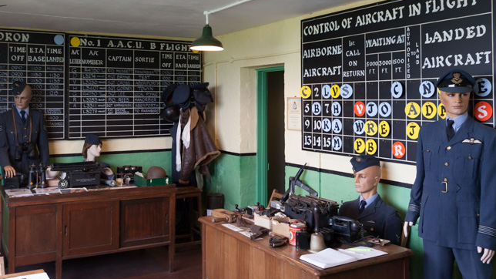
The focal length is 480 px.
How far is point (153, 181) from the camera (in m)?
5.500
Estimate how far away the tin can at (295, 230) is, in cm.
342.2
